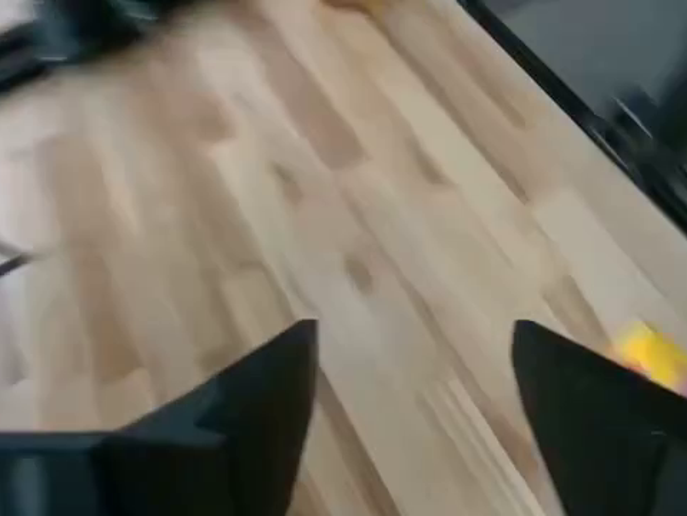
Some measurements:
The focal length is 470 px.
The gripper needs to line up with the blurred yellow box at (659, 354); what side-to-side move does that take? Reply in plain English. The side offset from the fingertips to the blurred yellow box at (659, 354) works out to 13.3 cm right.
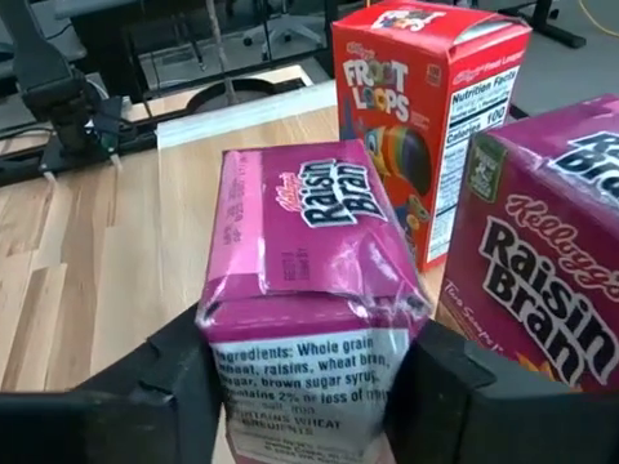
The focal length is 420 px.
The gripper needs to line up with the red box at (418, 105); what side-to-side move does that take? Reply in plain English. The side offset from the fingertips to the red box at (418, 105) works out to 5.7 cm right.
